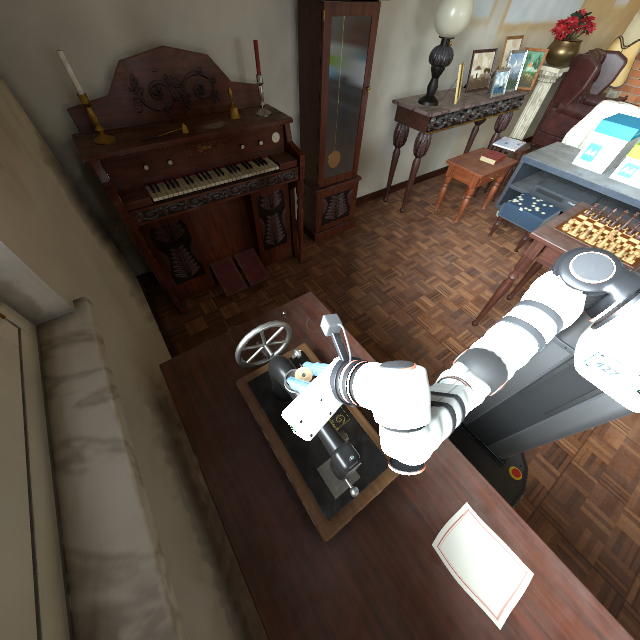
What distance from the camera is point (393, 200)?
9.286 ft

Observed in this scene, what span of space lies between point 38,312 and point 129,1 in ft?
4.776

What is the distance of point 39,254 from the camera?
55.3cm

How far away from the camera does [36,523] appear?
333mm

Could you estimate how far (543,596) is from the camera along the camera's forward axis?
0.538m

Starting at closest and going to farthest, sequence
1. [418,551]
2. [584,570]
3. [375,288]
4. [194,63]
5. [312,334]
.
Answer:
[418,551] < [312,334] < [584,570] < [194,63] < [375,288]

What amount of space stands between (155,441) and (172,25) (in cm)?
176.5

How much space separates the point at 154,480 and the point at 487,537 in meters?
0.708

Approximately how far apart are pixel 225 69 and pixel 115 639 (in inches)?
81.46

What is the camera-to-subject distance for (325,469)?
0.607m

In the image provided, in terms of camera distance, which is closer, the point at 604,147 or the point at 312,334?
the point at 312,334

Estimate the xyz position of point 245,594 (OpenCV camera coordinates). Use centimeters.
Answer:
(-18.6, 68.7, 67.7)

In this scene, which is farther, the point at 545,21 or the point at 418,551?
the point at 545,21

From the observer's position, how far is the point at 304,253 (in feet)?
7.380

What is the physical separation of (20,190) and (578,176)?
315.4cm

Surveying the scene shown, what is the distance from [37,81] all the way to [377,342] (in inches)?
79.16

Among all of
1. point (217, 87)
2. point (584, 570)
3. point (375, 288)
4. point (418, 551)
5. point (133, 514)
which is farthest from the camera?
point (375, 288)

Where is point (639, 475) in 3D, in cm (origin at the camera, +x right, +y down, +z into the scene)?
(155.5, 75.7, 131.6)

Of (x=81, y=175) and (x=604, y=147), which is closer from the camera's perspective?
(x=81, y=175)

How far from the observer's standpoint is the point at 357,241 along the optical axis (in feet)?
7.797

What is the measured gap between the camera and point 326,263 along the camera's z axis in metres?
2.183

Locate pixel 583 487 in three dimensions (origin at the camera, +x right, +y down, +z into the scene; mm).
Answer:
(1243, 790, 1276)

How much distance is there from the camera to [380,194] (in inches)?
111.65
